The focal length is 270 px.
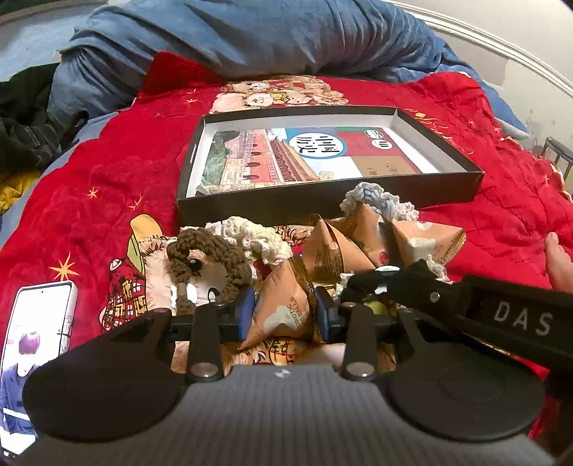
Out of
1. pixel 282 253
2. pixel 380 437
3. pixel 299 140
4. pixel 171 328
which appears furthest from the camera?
pixel 299 140

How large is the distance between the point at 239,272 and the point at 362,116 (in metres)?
0.351

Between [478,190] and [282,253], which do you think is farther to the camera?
[478,190]

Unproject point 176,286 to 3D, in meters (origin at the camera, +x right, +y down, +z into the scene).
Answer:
(-0.080, 0.044, 0.186)

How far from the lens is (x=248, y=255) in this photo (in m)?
0.171

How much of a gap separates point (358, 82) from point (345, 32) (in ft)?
0.510

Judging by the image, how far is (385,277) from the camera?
0.137 meters

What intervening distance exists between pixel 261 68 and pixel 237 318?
695mm

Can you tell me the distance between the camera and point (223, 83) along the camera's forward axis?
24.52 inches

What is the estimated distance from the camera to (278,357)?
14.7cm

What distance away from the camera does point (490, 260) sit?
0.202m

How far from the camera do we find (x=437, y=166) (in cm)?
31.9

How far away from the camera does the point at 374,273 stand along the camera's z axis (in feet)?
0.467

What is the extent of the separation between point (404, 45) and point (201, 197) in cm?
82.5

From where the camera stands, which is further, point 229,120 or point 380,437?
point 229,120

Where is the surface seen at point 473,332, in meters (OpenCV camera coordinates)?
(0.058, 0.032, 0.061)

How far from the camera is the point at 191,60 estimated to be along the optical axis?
1.758 ft

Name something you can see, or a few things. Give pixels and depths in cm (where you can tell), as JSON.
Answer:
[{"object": "red bed cover", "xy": [107, 186], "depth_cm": 27.7}, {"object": "phone", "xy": [38, 344]}, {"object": "snack packet", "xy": [283, 305], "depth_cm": 13.3}, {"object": "black box", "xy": [322, 206], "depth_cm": 23.1}]
